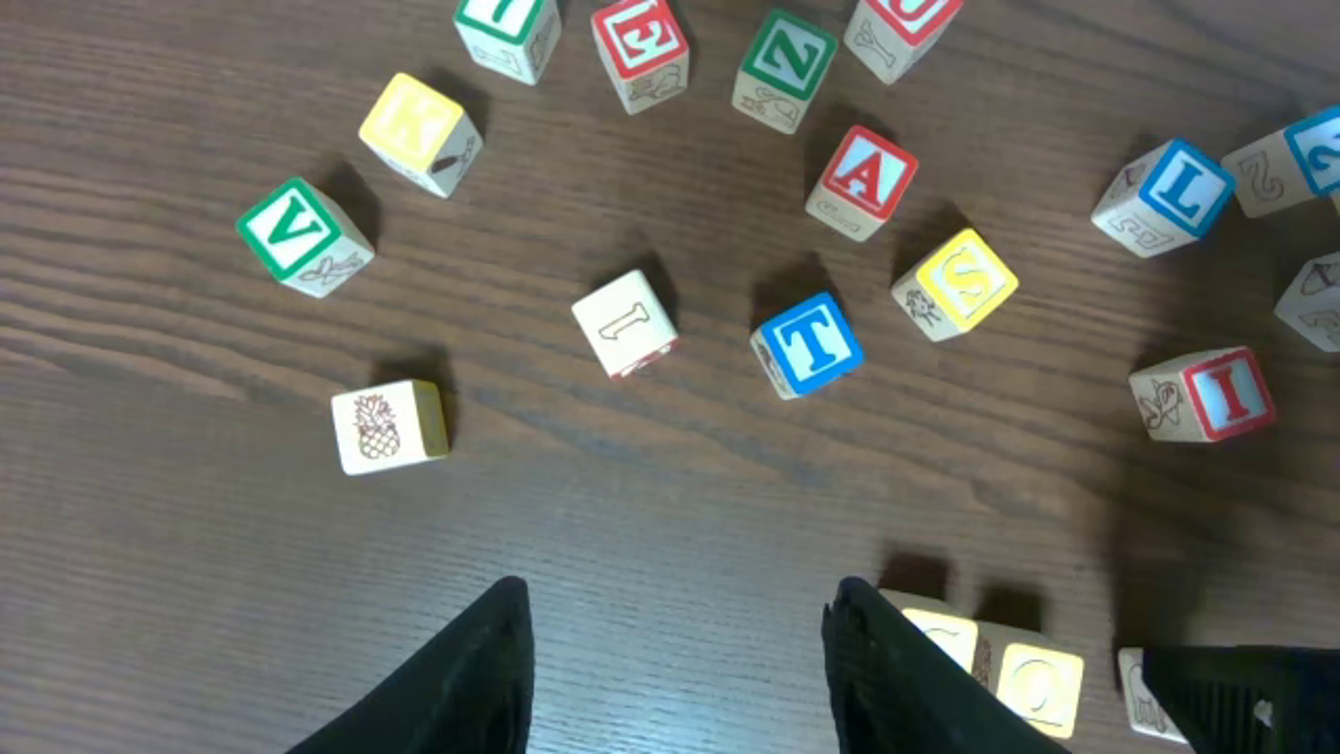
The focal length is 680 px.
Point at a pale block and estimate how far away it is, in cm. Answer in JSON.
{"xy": [388, 415], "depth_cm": 24.7}
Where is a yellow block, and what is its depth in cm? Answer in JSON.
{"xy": [411, 122], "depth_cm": 25.6}
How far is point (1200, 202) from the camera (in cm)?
26.1
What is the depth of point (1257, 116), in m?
0.297
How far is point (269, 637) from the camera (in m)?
0.269
